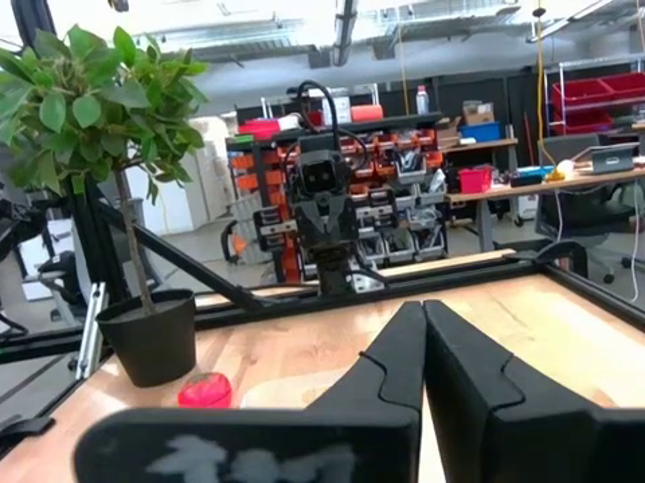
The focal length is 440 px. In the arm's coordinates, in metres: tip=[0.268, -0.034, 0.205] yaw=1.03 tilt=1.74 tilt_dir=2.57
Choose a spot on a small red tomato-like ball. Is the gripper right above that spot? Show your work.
Small red tomato-like ball: at (207, 391)
Spot straight below the gripper: below the image
Offset right in the image ≈ -0.212 m
Offset up in the image ≈ 0.307 m
Image right, in the arm's axes = (cos(yaw), sin(yaw)) = (cos(1.03), sin(1.03)) = (0.515, 0.857)
Image up, in the arm's axes = (-sin(yaw), cos(yaw)) = (-0.857, 0.515)
Move = offset right × image right + offset up × image up = -0.212 × (0.515, 0.857) + 0.307 × (-0.857, 0.515) = (-0.372, -0.024) m
New position = tip + move = (0.268, -0.034) + (-0.372, -0.024) = (-0.104, -0.058) m
Length of the move = √((-0.372)² + (-0.024)²) = 0.373 m
Lined up (within 0.02 m)? 0.373 ≥ 0.02, so no
